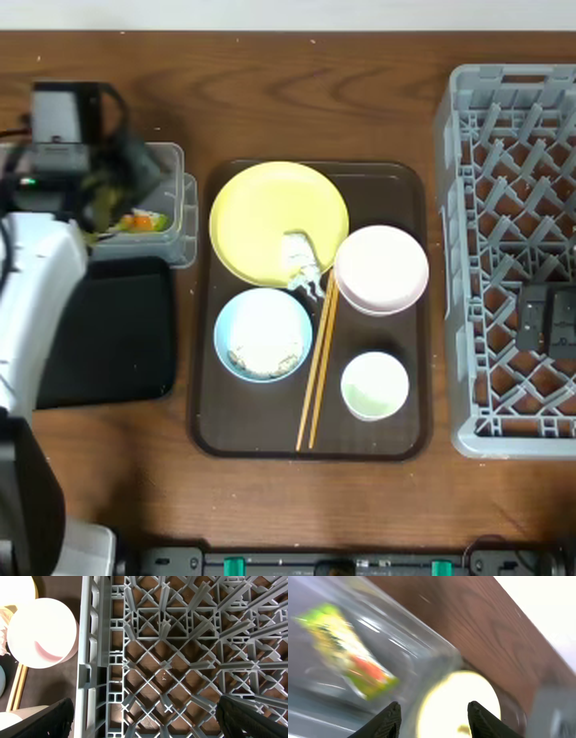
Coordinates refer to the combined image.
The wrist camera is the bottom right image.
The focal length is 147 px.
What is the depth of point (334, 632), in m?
0.197
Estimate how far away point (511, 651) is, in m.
0.358
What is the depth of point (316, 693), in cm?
18.7
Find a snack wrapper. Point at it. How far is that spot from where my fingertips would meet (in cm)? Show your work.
Where the fingertips would meet: pixel (432, 709), depth ≈ 9.5 cm
Snack wrapper: pixel (344, 650), depth ≈ 20.1 cm
Ahead = object depth − fingertip depth = 20.1 − 9.5 = 10.6 cm
Right of the fingertips ≈ -12.2 cm
Down from the fingertips ≈ -4.3 cm
Straight-line distance = √(ahead² + right² + down²) = √(10.6² + (-12.2)² + (-4.3)²) = 16.7 cm
